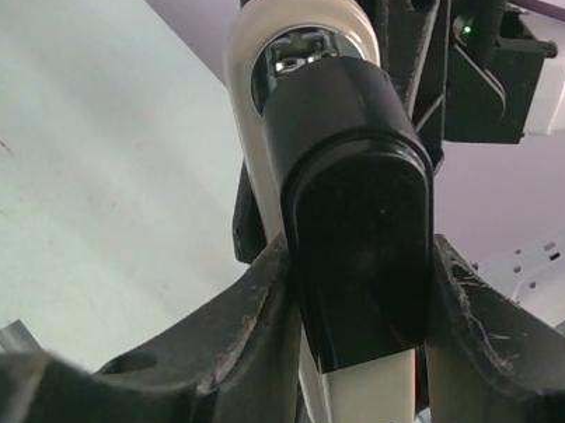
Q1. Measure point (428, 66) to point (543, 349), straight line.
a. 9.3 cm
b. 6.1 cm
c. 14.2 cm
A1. c

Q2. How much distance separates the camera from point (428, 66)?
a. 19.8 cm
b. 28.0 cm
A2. a

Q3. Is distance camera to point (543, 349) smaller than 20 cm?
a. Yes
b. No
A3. a

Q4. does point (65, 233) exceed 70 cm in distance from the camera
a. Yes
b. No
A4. b

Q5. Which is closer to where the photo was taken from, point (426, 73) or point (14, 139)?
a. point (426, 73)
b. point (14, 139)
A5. a

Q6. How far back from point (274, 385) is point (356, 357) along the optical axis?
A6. 2.5 cm

